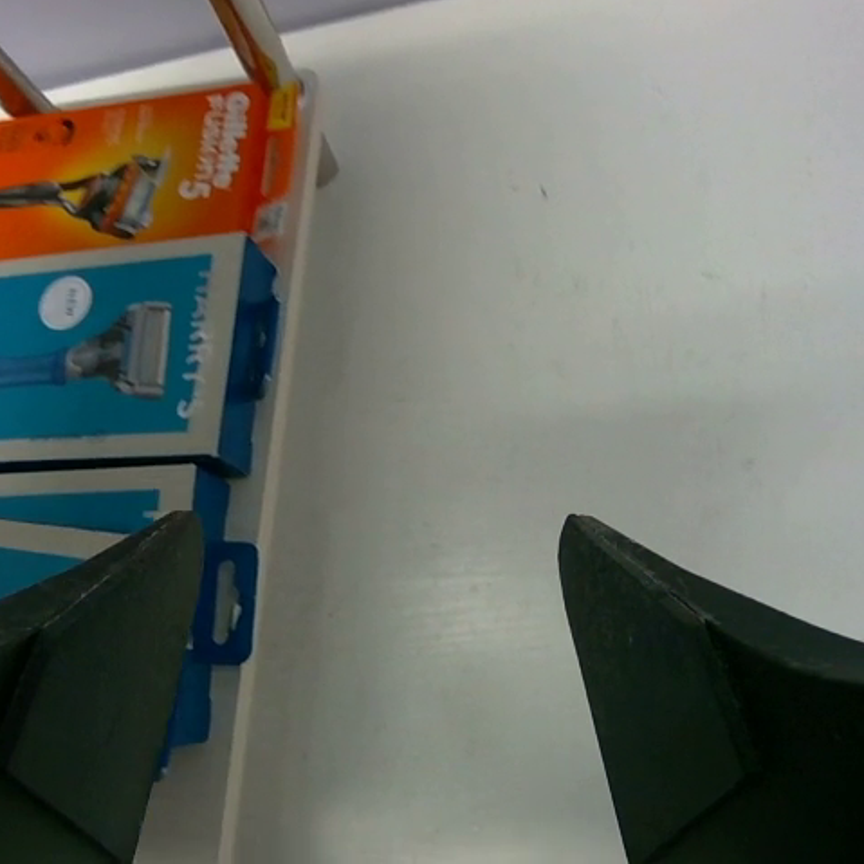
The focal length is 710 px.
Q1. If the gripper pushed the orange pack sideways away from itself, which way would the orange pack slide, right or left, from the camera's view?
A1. left

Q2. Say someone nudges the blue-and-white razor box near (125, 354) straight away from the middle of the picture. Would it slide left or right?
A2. left

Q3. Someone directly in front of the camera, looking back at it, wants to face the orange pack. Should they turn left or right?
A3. right

